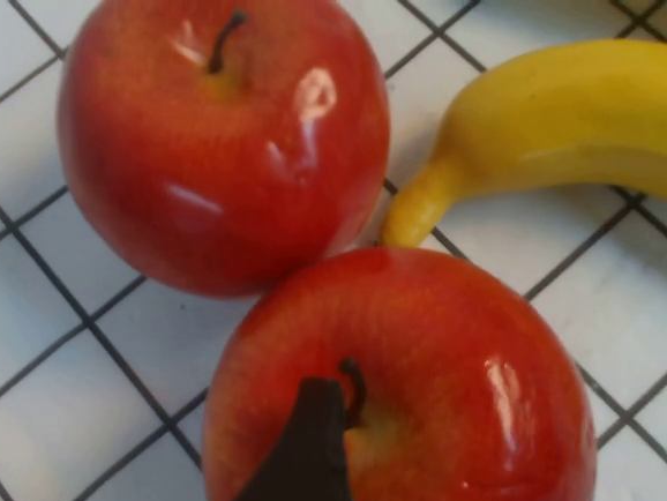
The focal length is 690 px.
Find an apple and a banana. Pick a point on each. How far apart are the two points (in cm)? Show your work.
Apple: pixel (224, 132), depth ≈ 14.0 cm
Banana: pixel (568, 114), depth ≈ 17.3 cm
Offset across the image ≈ 8.2 cm
Depth offset = 17.3 - 14.0 = 3.3 cm
Distance = √(offset across the image² + depth offset²) = √(8.2² + 3.3²) = 8.8 cm
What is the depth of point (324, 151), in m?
0.144
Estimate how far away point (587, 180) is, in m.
0.184
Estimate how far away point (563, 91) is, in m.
0.172
